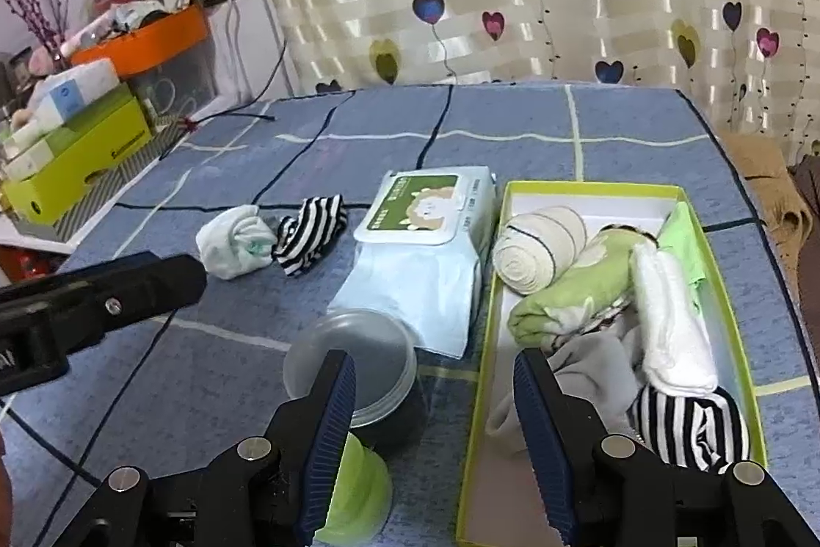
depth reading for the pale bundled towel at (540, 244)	27.3 cm
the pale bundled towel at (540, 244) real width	4.8 cm
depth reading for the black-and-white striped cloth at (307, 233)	36.2 cm
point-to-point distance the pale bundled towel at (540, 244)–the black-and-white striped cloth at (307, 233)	19.0 cm
